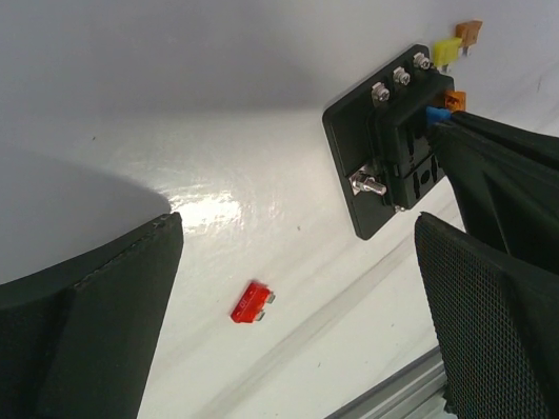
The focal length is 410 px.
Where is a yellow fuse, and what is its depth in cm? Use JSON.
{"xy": [446, 50], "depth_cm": 21.1}
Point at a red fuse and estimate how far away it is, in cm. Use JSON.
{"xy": [250, 311], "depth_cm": 19.1}
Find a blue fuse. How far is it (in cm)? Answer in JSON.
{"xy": [435, 114], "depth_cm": 19.1}
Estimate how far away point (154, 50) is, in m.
0.125
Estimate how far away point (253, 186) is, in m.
0.169
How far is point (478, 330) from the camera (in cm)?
9.7
